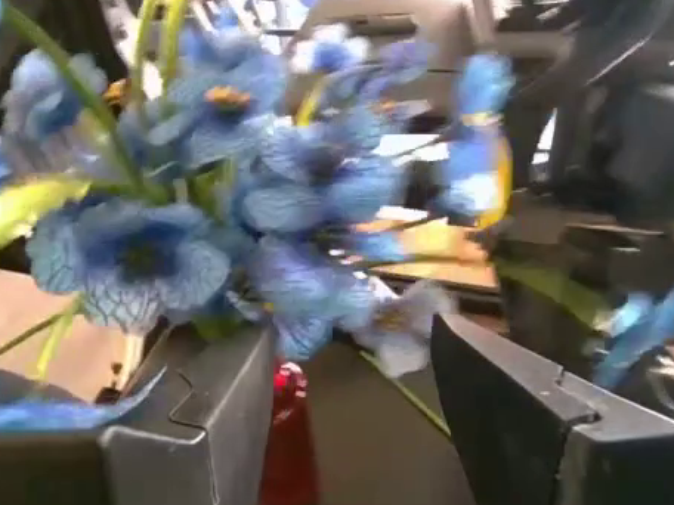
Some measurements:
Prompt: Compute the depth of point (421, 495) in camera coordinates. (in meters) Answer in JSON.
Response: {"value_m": 0.346}

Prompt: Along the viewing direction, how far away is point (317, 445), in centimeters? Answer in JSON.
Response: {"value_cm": 37.9}

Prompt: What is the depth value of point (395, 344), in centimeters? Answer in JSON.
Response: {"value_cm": 13.7}

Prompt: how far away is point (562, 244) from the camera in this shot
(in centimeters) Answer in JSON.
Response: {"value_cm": 20.2}

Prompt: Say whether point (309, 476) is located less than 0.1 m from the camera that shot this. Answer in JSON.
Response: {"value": false}

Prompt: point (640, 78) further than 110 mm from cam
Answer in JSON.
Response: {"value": true}

